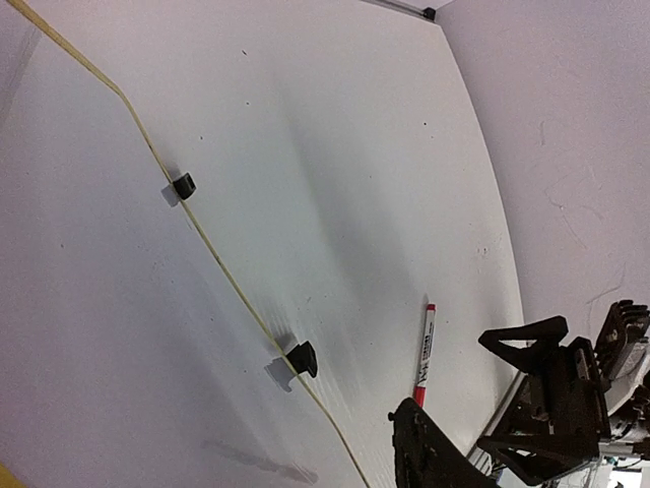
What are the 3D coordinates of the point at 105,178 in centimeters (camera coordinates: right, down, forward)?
(-14.0, -3.9, 19.9)

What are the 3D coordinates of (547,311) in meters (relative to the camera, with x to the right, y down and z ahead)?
(0.486, 0.155, 0.603)

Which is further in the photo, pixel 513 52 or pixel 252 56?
pixel 513 52

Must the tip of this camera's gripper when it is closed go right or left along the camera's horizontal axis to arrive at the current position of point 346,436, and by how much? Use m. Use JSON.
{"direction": "right", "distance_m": 0.029}

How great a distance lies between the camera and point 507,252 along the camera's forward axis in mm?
584

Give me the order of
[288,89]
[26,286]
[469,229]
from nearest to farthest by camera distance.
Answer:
[26,286] < [288,89] < [469,229]

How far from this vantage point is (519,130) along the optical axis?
0.55 metres

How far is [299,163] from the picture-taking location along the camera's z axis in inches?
11.88

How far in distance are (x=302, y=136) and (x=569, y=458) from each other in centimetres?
33.5

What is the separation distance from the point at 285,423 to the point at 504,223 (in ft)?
1.75

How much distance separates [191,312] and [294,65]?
0.25 meters

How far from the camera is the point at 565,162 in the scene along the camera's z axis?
0.50 metres

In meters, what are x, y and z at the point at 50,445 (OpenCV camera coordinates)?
(-0.171, 0.133, 0.148)

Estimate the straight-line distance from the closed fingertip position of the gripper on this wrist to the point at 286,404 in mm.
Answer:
192

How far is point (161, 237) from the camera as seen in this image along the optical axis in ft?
0.72

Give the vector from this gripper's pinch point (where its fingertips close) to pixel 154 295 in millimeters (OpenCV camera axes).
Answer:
(-108, -13, 118)

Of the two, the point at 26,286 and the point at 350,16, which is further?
the point at 350,16

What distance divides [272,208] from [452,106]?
0.40 m

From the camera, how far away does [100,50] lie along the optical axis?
0.20 meters

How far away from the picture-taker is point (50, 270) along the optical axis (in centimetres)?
17.0

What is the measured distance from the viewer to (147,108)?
220mm

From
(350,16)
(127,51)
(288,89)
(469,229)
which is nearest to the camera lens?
(127,51)

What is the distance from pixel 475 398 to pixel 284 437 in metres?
0.36

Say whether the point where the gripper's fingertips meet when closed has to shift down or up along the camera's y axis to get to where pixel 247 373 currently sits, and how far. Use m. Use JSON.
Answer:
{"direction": "down", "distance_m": 0.052}

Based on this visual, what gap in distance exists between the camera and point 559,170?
1.696ft

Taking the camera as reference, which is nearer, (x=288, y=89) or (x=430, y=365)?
(x=288, y=89)

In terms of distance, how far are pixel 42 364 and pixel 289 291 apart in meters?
0.20
